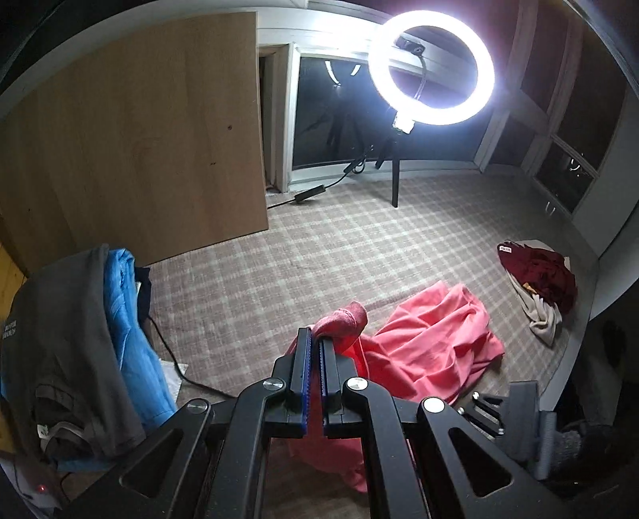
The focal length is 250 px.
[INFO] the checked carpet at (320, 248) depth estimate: 424 mm
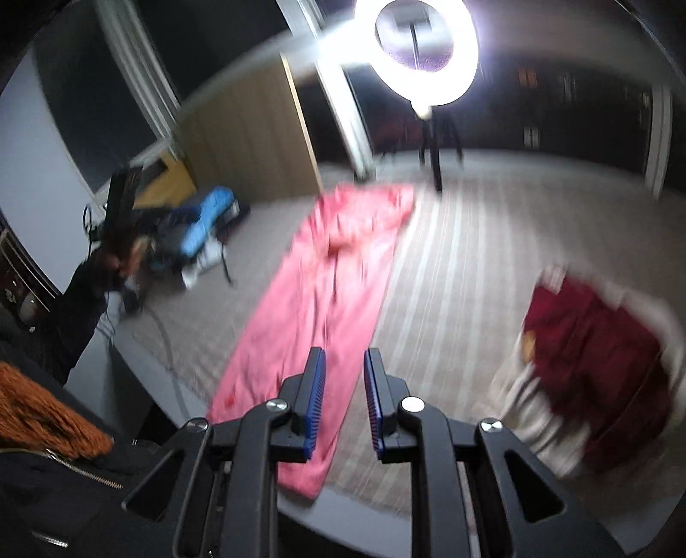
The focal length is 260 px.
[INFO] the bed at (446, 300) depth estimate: 326 mm
